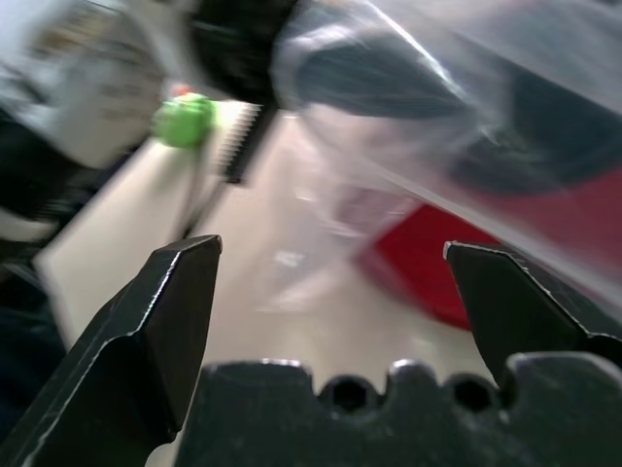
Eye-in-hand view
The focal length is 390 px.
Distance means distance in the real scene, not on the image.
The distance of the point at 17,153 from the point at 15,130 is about 0.4 in.
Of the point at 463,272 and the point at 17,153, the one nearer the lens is the point at 463,272.
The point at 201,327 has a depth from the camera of 3.3 in.
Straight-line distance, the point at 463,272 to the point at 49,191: 7.0 in.
